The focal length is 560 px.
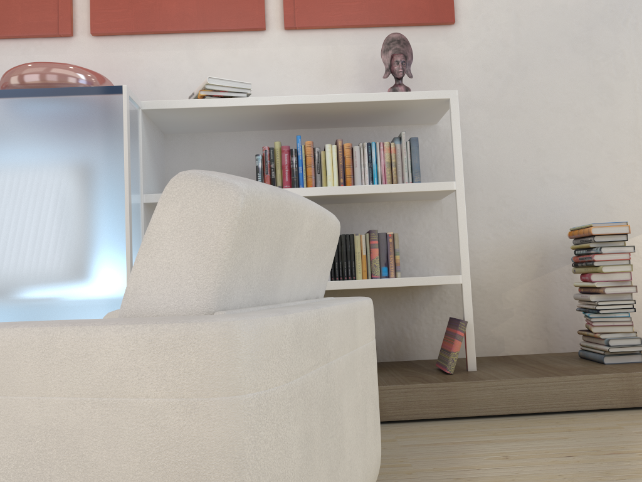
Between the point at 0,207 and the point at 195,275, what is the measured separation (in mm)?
1932

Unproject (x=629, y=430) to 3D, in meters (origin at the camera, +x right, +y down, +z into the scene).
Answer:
(1.19, 0.73, 2.14)

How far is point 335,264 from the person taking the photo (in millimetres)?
2770

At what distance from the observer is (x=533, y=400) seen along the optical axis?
2439 mm

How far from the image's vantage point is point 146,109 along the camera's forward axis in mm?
2741

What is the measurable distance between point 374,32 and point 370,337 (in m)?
2.36

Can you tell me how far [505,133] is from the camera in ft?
10.7

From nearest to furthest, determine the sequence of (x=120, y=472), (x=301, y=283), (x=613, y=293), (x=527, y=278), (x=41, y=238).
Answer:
1. (x=120, y=472)
2. (x=301, y=283)
3. (x=41, y=238)
4. (x=613, y=293)
5. (x=527, y=278)

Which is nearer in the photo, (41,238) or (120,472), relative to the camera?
(120,472)

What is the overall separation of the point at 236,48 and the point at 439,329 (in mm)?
2004

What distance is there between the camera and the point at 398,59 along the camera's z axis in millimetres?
2948

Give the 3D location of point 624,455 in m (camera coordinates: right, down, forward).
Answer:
(1.02, 0.72, 1.87)

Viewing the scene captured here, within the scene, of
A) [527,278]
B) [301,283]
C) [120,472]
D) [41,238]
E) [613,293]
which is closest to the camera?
[120,472]

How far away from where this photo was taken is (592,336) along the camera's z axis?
2.83 meters

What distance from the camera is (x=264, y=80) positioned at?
3238 millimetres

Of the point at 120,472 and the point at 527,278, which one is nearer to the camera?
the point at 120,472

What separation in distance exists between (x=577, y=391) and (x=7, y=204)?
2651 mm

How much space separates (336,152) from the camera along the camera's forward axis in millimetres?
2821

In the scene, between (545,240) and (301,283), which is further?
(545,240)

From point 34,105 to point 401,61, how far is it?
1804 mm

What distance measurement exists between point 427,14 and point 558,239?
1.52m

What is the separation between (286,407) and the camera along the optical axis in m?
0.89

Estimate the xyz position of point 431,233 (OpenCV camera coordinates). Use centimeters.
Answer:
(63, -5, 320)
